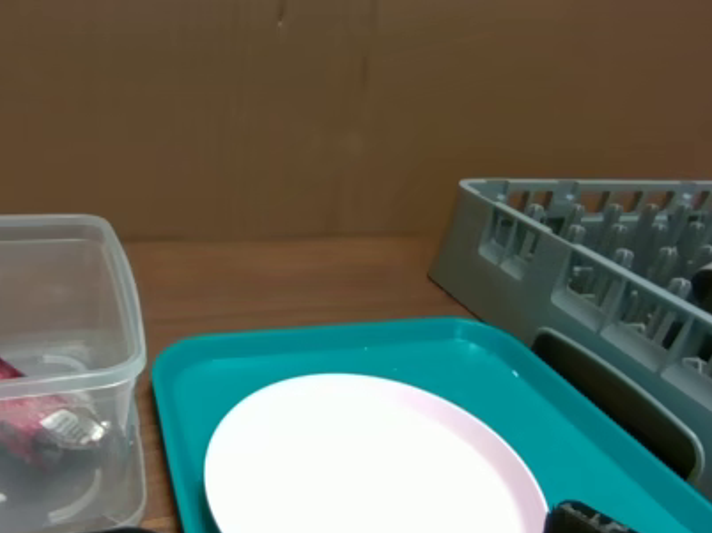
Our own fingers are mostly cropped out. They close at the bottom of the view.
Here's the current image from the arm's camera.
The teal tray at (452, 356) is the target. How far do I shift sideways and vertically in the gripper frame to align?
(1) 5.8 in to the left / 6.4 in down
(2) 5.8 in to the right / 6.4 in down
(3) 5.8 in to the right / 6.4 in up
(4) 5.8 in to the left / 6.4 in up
2

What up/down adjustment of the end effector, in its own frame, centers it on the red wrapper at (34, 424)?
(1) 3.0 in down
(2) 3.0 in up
1

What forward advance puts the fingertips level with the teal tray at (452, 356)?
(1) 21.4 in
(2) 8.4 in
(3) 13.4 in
3

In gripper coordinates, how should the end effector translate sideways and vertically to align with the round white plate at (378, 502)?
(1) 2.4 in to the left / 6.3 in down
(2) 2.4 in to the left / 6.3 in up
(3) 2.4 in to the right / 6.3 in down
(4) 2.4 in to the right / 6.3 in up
3

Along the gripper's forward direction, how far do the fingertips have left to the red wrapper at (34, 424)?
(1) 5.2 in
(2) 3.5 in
1

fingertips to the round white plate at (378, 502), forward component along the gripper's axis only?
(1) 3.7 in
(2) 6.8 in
2

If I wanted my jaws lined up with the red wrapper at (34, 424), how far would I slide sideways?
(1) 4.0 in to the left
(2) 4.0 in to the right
1

